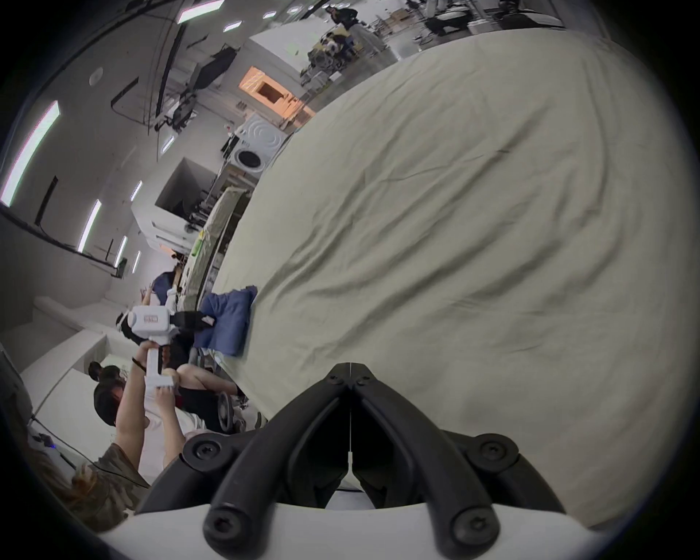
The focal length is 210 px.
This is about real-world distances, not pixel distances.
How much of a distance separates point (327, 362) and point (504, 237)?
22.7 cm

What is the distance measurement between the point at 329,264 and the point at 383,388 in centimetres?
22.5

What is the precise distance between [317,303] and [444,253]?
174 millimetres

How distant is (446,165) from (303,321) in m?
0.281

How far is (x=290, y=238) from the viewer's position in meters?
0.409

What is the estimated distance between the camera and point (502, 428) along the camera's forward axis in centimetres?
9.9

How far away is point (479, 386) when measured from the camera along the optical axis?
0.125 metres

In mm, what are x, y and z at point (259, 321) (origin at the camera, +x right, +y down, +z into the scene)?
(-174, 78, 373)

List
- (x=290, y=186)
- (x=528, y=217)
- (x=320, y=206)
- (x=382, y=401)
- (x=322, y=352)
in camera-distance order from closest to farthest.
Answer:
(x=382, y=401)
(x=528, y=217)
(x=322, y=352)
(x=320, y=206)
(x=290, y=186)

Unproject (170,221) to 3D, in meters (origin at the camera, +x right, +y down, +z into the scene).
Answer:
(-5.560, -1.824, 4.691)

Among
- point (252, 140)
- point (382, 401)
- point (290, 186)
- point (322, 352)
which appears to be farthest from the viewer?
point (252, 140)

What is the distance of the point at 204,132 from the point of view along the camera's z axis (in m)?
4.867

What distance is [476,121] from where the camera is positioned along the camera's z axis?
0.644ft

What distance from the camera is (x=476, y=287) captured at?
0.153 meters

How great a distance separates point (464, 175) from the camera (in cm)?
19.0

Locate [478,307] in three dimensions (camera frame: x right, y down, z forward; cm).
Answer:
(10.5, 2.2, 14.7)

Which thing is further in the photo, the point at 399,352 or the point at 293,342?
the point at 293,342

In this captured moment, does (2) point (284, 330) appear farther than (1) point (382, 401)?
Yes

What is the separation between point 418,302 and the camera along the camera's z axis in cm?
18.5

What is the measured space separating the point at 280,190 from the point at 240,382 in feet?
1.817

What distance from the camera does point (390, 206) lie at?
0.251 m

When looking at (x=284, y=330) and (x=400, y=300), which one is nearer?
(x=400, y=300)

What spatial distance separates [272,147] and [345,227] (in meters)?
2.808
